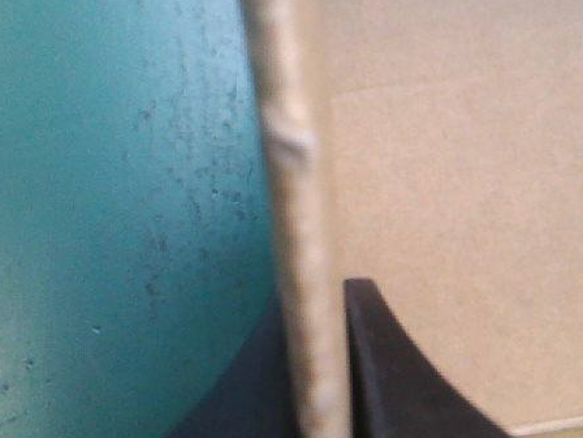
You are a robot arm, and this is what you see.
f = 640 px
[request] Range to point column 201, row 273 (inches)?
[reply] From the lens, point column 201, row 273 is about 11.2 in away.
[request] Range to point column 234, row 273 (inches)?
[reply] From the lens, point column 234, row 273 is about 11.3 in away.
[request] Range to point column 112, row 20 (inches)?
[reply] From the lens, point column 112, row 20 is about 11.2 in away.
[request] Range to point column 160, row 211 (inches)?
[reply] From the lens, point column 160, row 211 is about 11.2 in away.
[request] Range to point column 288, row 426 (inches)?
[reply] From the lens, point column 288, row 426 is about 3.0 in away.
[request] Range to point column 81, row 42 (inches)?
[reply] From the lens, point column 81, row 42 is about 11.2 in away.
